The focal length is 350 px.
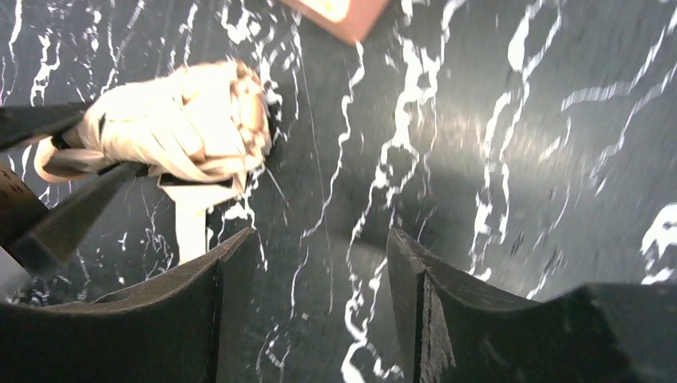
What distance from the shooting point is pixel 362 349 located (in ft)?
0.770

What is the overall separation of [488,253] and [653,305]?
0.185m

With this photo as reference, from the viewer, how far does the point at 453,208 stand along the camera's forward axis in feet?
0.690

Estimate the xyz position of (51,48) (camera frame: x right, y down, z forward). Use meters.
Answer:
(-0.248, -0.126, 0.295)

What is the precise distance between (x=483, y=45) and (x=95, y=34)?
0.298 m

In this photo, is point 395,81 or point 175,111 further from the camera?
point 395,81

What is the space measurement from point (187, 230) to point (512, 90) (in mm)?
244

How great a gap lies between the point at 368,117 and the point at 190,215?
0.154 meters

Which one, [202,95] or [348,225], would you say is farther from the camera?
[348,225]

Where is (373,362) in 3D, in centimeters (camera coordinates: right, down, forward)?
(2.3, 11.3, 23.3)

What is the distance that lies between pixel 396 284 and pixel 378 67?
0.143m

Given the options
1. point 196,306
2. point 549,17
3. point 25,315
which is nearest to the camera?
point 25,315

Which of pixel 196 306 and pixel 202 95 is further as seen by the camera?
pixel 202 95

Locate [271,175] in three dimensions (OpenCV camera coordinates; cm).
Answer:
(-4.7, -1.3, 24.4)

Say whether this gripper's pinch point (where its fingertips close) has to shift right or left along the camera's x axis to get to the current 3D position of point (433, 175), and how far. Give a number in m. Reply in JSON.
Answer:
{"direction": "right", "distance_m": 0.066}

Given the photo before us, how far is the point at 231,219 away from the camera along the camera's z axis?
0.840ft

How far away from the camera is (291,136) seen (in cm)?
23.7

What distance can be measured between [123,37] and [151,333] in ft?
0.953

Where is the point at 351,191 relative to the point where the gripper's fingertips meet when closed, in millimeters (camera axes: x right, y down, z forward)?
(16, -20, 79)

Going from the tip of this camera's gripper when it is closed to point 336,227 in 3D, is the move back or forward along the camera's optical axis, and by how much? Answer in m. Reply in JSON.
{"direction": "forward", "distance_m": 0.084}

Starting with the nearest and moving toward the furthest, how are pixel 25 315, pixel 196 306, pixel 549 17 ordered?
pixel 25 315
pixel 196 306
pixel 549 17

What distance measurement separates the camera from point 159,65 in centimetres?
26.4

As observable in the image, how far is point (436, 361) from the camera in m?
0.080

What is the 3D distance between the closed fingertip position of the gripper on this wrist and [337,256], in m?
0.089

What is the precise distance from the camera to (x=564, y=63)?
0.614 ft

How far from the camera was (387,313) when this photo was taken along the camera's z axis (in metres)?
0.227

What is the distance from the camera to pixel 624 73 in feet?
0.590
